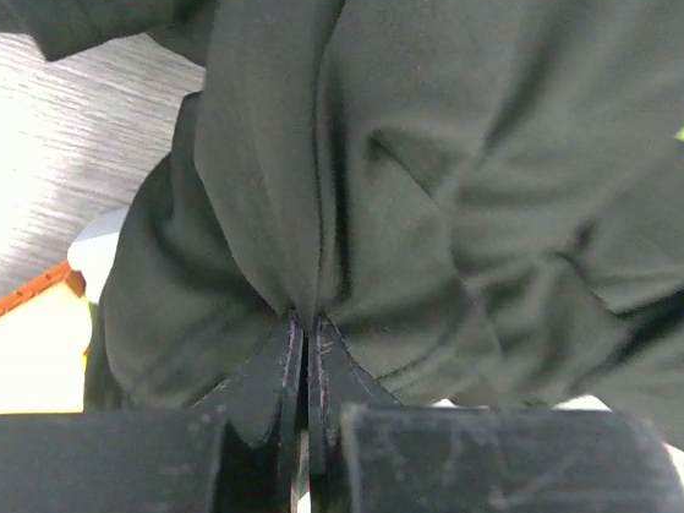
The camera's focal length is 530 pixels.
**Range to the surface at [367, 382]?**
about 9 centimetres

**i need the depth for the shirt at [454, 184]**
about 16 centimetres

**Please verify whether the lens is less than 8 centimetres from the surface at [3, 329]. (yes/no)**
no

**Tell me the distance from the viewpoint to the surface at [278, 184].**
about 14 centimetres

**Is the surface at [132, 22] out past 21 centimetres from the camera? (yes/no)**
no

